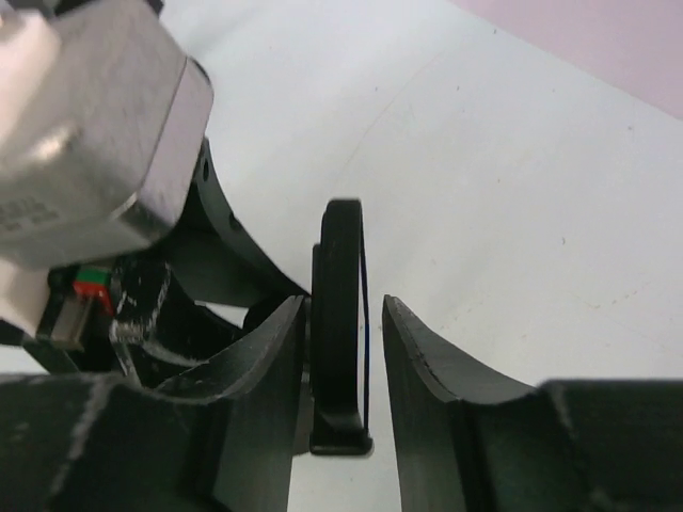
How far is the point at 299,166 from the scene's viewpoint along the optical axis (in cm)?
45.0

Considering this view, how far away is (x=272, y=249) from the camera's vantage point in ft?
1.33

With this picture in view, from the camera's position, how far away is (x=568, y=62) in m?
0.55

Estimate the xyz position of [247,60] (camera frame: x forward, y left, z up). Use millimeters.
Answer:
(516, 124, 248)

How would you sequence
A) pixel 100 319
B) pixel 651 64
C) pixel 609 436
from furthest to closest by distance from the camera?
pixel 651 64, pixel 100 319, pixel 609 436

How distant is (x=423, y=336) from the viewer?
0.10 meters

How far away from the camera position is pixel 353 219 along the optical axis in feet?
0.46

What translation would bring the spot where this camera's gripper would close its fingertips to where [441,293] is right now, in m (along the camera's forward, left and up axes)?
(0.248, -0.091, -0.016)

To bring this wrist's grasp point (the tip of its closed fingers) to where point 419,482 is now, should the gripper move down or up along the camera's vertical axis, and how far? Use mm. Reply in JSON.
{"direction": "down", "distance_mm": 27}

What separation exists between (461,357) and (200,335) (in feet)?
0.32

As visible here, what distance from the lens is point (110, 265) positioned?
4.33 inches

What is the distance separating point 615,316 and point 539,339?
0.275 ft

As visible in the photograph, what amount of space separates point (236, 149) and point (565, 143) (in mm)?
381

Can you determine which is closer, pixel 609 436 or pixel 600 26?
pixel 609 436

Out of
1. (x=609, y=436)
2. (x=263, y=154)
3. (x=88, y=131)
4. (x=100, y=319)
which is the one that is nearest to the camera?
(x=609, y=436)

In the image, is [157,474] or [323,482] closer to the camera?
[157,474]

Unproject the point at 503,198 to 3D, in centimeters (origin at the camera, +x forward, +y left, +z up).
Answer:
(44.9, -16.9, 6.5)

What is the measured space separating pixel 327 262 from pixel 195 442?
8.5cm

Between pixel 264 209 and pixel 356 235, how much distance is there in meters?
0.30

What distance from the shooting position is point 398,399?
0.11 m

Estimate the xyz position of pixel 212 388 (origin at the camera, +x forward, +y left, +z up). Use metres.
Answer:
(0.071, 0.023, -0.022)

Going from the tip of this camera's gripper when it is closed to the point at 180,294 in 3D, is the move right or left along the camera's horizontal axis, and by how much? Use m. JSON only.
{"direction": "left", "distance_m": 0.052}

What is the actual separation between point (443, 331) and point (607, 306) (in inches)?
6.60

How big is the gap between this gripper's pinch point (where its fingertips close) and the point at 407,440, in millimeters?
60

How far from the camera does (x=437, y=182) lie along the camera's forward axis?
0.45 meters

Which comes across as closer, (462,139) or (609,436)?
(609,436)

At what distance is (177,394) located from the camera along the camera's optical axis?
0.07 meters
